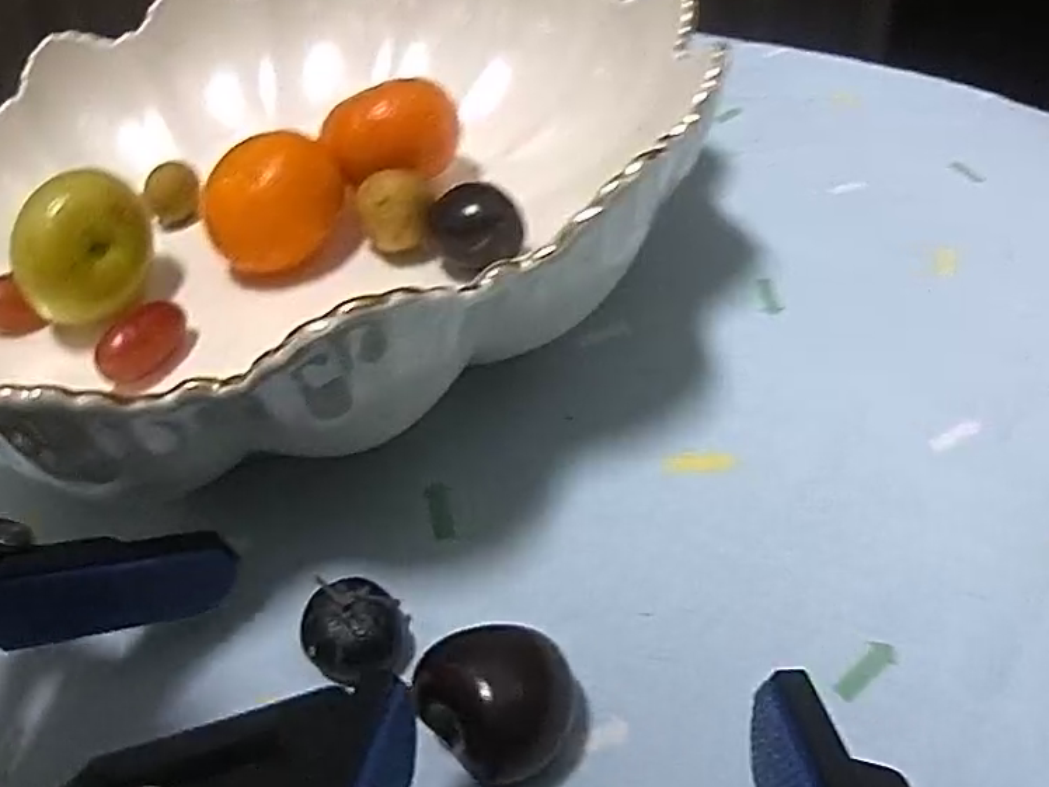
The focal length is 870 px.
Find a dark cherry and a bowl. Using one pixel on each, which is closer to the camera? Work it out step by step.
Dark cherry: at (495, 690), depth ≈ 13.9 cm
Bowl: at (581, 89), depth ≈ 26.7 cm
Comparison: 13.9 < 26.7
Closer to the camera: dark cherry
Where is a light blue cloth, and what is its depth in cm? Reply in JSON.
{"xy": [947, 399], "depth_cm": 20.3}
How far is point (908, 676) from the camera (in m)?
0.153
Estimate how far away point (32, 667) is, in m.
0.166
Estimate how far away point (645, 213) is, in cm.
17.0
